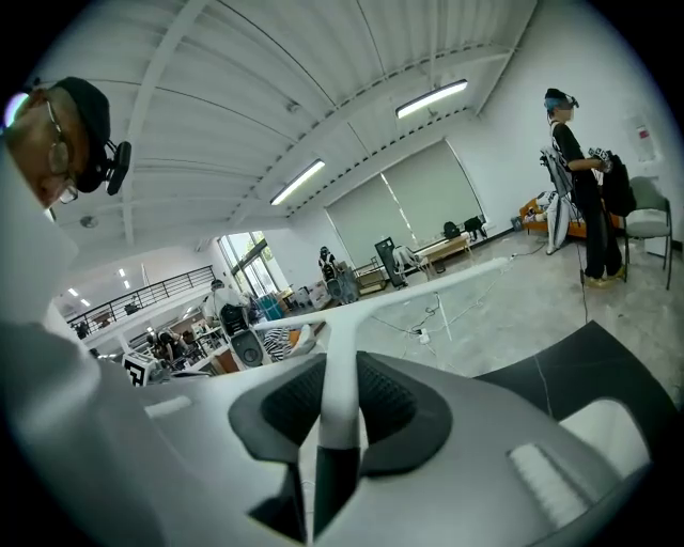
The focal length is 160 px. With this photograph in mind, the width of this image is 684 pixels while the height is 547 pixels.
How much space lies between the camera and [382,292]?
3.729 m

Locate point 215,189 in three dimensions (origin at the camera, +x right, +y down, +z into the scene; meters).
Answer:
(-1.907, -1.274, 1.928)

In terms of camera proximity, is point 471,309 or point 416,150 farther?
point 416,150

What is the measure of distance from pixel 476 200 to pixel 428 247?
5.470 feet

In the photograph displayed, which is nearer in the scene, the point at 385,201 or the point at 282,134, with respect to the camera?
the point at 282,134

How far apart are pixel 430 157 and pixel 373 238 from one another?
249.6cm

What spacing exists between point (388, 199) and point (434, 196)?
1126 mm

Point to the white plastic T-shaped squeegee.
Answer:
(341, 369)

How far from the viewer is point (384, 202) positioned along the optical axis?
3.824 m

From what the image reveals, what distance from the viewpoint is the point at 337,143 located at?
237.8 centimetres

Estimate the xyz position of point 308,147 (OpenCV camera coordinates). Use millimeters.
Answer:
(-461, -1785, 1937)

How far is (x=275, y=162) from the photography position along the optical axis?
7.142ft

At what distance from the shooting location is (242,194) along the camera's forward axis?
249.2 cm

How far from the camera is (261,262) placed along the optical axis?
20.212 feet

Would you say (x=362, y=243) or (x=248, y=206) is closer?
(x=248, y=206)

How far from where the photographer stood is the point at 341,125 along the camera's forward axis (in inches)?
68.71

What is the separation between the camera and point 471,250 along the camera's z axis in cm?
310.2

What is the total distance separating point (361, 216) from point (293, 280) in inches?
122.42
